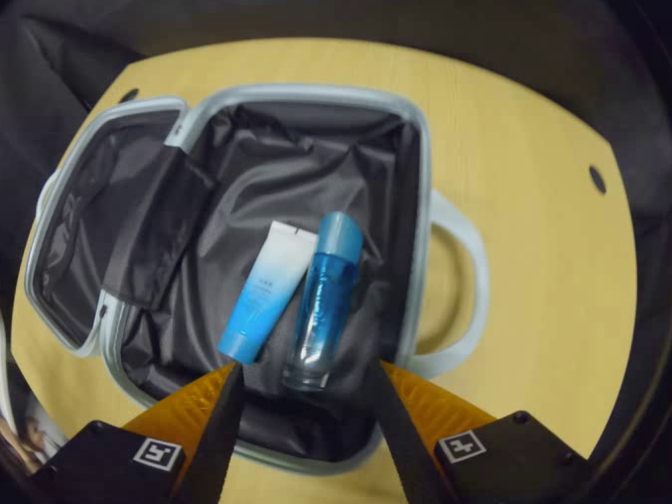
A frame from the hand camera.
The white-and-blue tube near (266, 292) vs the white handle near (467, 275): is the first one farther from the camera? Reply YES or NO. NO.
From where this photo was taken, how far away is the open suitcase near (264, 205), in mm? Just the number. 291
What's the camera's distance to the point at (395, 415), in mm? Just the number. 109
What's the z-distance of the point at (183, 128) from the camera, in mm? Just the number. 270
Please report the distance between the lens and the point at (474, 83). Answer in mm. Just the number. 428
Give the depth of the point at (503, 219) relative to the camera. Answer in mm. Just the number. 344
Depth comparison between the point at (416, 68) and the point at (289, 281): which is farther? point at (416, 68)
